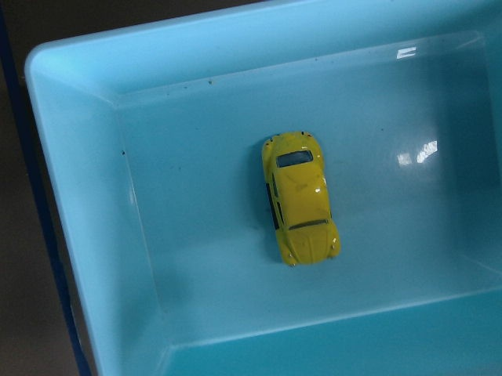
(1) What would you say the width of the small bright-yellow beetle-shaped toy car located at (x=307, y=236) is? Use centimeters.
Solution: roughly 4.5 centimeters
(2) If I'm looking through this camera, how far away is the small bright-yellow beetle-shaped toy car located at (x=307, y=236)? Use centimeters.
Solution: 27.9 centimeters from the camera.
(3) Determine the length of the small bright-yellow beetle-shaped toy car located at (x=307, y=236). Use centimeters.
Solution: 10.3 centimeters, roughly.
